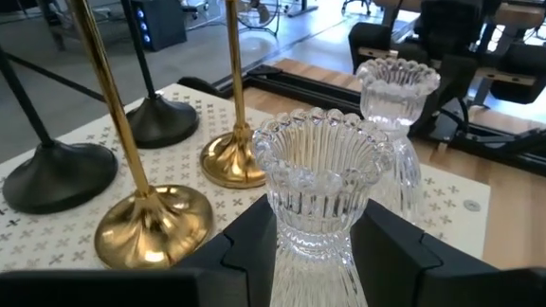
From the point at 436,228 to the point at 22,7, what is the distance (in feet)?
18.55

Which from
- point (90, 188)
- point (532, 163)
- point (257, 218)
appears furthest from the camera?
point (532, 163)

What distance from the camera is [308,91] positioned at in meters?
0.72

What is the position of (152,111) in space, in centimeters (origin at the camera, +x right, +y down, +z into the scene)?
(-10.5, -3.7, 27.2)

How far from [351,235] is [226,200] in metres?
0.14

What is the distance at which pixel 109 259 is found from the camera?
177mm

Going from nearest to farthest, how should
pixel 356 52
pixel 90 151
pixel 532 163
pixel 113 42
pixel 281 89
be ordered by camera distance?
pixel 90 151, pixel 356 52, pixel 532 163, pixel 281 89, pixel 113 42

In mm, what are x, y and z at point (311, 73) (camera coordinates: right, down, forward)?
(105, -217, 831)

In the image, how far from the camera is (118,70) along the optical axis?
3.15 m

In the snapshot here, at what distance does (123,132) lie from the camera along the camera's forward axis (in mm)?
153

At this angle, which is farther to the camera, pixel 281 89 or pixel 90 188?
pixel 281 89

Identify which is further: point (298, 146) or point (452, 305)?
point (298, 146)

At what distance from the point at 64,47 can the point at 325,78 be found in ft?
12.96

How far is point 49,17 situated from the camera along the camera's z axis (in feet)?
12.31

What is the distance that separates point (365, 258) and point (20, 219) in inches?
9.52

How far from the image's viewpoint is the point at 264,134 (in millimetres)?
98

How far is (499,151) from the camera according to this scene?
0.51m

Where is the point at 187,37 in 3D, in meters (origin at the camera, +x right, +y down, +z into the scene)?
(-1.118, -1.517, 4.072)

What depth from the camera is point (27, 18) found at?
4.35 metres

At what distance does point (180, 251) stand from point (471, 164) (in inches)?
20.57

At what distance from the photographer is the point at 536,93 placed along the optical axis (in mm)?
294

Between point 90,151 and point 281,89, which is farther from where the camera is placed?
point 281,89

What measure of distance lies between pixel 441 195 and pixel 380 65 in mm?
107
